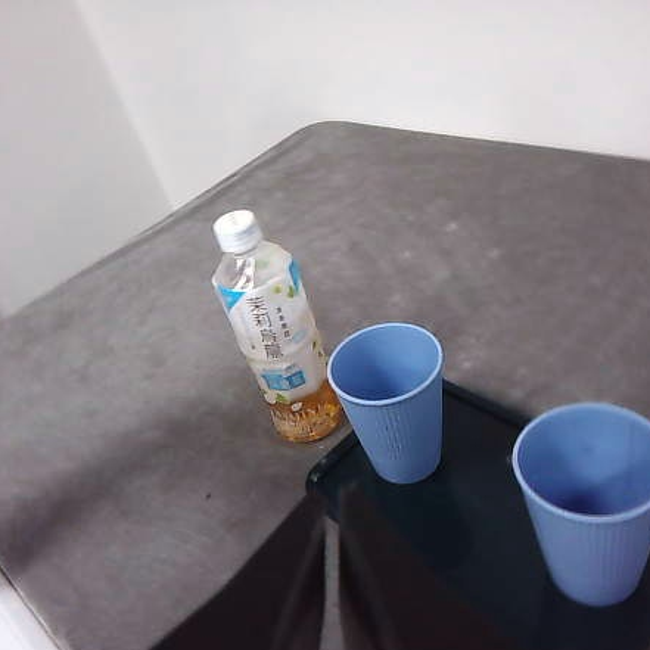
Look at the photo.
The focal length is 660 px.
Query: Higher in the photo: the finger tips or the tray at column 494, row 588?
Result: the finger tips
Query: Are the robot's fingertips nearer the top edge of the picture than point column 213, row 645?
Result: yes
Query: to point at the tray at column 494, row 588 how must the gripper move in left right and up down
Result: 0.109 meters right; 0.233 meters down
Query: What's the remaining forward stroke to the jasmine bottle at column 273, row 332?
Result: 0.368 meters
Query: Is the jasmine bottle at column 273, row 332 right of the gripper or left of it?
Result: left
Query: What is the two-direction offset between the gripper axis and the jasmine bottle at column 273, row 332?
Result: 0.042 meters left; 0.095 meters down
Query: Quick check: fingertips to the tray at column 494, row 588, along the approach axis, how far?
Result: 0.249 meters
